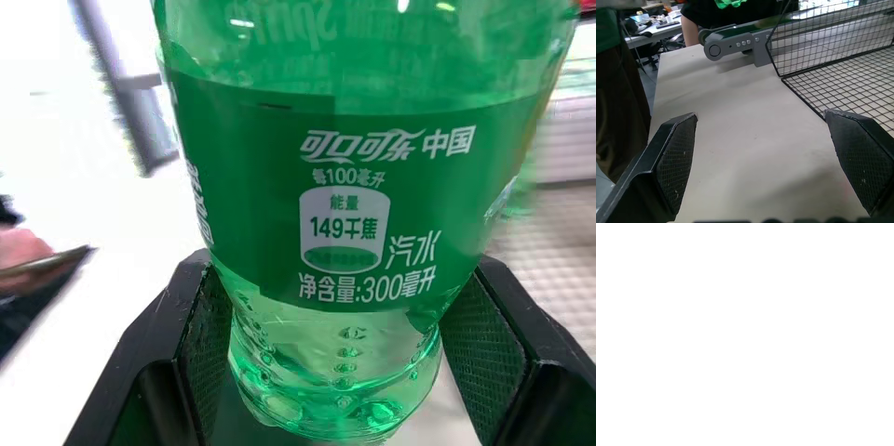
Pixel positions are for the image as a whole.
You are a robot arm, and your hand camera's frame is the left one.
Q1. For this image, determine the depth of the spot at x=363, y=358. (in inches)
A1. 2.9 in

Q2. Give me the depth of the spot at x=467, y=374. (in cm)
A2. 7.4 cm

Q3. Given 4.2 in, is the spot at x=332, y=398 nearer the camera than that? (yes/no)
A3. yes

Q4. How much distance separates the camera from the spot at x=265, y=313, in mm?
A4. 68 mm

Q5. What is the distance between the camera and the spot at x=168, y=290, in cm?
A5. 7.1 cm

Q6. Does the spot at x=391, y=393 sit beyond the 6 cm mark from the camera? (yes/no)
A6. yes

